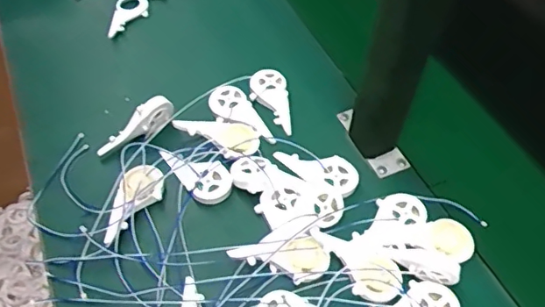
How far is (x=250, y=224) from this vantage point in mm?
519

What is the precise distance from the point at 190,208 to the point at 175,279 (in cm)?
8.4

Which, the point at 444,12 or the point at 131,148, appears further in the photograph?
the point at 131,148

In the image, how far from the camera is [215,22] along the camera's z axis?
75.2 centimetres

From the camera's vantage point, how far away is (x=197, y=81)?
739mm

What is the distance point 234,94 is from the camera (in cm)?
60.5

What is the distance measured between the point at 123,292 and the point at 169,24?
0.411 m

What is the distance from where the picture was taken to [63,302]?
469 millimetres

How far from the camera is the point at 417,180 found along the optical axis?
22.35 inches

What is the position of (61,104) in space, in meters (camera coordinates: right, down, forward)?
(-0.282, -0.065, 0.685)

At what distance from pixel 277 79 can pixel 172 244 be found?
0.250m

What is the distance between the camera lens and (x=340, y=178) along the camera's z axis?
54.2 centimetres

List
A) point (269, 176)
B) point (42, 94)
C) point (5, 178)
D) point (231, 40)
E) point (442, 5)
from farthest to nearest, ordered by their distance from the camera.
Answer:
point (5, 178) > point (231, 40) > point (42, 94) > point (269, 176) > point (442, 5)

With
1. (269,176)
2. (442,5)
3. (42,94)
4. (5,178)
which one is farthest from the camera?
(5,178)

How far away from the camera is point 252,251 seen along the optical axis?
0.480 m

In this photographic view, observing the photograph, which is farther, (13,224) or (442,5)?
(13,224)

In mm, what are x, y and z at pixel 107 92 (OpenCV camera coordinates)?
(-227, -84, 703)

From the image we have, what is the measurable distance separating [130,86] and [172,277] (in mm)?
332

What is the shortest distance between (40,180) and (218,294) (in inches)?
9.19

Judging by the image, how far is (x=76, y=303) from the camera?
18.33 inches

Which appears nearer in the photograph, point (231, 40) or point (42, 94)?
point (42, 94)

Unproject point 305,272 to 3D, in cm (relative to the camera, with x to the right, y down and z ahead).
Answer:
(3.1, 11.0, 47.6)

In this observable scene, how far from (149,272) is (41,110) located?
327mm
